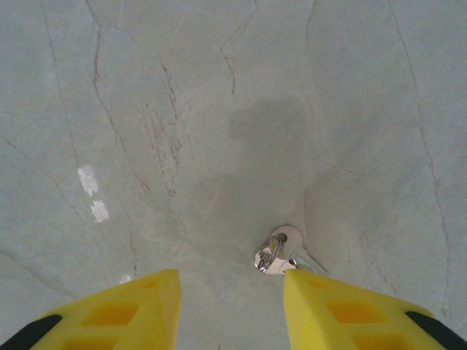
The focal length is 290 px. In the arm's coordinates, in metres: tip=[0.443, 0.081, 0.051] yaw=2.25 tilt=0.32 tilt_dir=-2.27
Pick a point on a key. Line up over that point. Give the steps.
Key: at (282, 254)
Spot straight below the gripper: (235, 246)
Gap right in the image ≈ 0.020 m
Gap up in the image ≈ -0.003 m
Image right, in the arm's axes = (cos(yaw), sin(yaw)) = (cos(2.25), sin(2.25)) = (-0.628, 0.778)
Image up, in the arm's axes = (-sin(yaw), cos(yaw)) = (-0.778, -0.628)
Move = gap right × image right + gap up × image up = 0.020 × (-0.628, 0.778) + (-0.003) × (-0.778, -0.628) = (-0.010, 0.017) m
Target = tip + move = (0.443, 0.081) + (-0.010, 0.017) = (0.433, 0.098) m
Length of the move = √((-0.010)² + 0.017²) = 0.01972 m
Lined up already (within 0.02 m)? 0.01972 < 0.02, so yes
